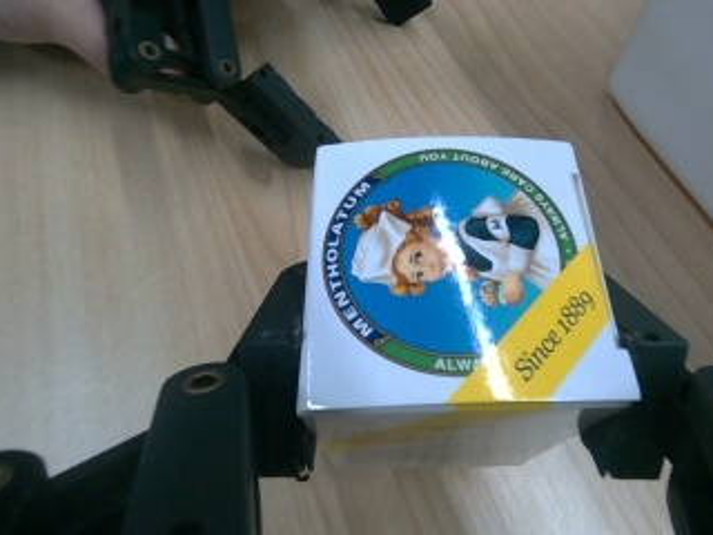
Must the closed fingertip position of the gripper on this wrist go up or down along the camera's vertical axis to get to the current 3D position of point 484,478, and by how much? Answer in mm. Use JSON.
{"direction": "down", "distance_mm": 54}

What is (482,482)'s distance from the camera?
0.445 feet

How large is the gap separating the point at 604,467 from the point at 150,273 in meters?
0.151

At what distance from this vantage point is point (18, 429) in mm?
149

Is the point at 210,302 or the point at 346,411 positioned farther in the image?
the point at 210,302

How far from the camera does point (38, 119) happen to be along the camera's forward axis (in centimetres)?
20.7

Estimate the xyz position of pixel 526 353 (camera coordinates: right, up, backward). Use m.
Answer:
(0.023, -0.011, -0.063)

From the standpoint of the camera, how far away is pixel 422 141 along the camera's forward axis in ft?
0.258

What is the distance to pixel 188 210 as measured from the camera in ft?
0.602

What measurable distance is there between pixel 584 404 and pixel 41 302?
171 millimetres

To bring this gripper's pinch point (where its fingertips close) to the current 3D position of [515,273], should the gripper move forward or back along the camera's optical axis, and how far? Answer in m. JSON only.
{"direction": "back", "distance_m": 0.044}

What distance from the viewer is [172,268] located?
0.172 m

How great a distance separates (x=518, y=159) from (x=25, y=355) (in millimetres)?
160

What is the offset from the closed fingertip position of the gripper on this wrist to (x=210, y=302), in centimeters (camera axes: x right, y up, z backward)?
(-6.6, -0.5, -5.5)

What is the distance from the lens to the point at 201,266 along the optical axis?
0.565 feet

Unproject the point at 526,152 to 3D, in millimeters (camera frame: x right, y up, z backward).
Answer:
(28, 19, -76)

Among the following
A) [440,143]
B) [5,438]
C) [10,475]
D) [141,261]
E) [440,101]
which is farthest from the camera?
[440,101]

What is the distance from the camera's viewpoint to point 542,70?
0.705 feet

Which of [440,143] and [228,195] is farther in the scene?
[228,195]

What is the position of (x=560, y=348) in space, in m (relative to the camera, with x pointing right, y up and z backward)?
(0.027, -0.011, -0.063)

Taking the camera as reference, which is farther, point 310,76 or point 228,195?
point 310,76

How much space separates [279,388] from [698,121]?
0.177 m

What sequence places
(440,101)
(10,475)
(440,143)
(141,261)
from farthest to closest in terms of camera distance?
(440,101) > (141,261) > (440,143) > (10,475)

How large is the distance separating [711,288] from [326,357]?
0.162 m

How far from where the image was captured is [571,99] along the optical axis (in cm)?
20.6

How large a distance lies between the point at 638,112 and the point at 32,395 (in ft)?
0.780

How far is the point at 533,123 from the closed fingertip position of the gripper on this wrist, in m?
0.125
